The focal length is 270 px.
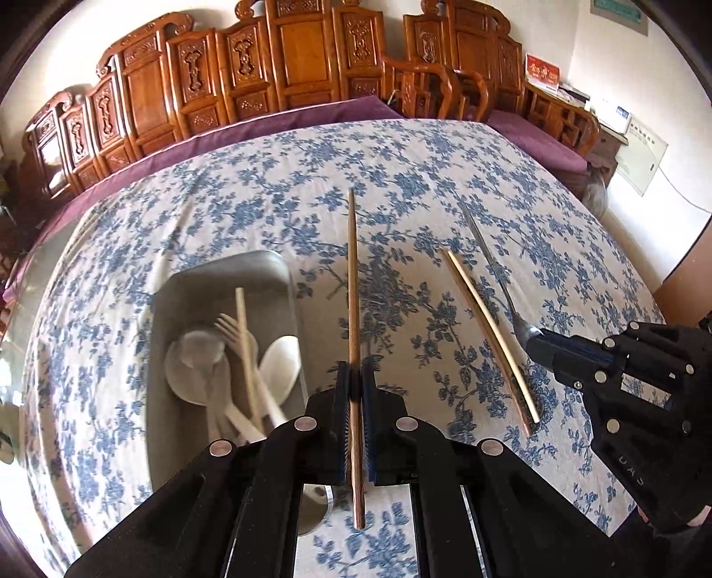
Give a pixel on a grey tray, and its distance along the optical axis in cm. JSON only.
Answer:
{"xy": [187, 285], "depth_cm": 21.4}

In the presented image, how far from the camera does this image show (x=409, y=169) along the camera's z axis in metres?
0.386

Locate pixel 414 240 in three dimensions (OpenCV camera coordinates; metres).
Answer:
(0.066, -0.070, 0.295)

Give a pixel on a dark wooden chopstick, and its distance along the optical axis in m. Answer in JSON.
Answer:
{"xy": [353, 285], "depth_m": 0.154}

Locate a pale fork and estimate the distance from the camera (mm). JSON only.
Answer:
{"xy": [228, 330], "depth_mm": 213}

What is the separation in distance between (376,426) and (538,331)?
110 millimetres

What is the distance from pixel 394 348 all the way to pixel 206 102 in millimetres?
1224

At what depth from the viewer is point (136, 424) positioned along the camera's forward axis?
0.177m

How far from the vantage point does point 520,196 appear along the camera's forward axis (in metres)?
0.358

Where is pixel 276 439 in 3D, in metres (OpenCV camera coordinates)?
(-0.024, 0.041, 0.072)

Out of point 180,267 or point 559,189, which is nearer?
point 180,267

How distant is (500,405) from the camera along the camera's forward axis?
0.634 feet

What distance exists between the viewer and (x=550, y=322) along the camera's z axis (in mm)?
235

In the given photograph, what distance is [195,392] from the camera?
18.0 centimetres

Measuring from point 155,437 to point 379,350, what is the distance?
19.1 centimetres

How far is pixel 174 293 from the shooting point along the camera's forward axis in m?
0.206

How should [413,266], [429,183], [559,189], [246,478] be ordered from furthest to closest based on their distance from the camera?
[559,189]
[429,183]
[413,266]
[246,478]

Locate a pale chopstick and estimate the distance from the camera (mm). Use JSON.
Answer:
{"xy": [498, 333], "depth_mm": 225}

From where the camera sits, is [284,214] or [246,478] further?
[284,214]

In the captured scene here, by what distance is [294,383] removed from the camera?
0.189m

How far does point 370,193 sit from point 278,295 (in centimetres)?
19.2
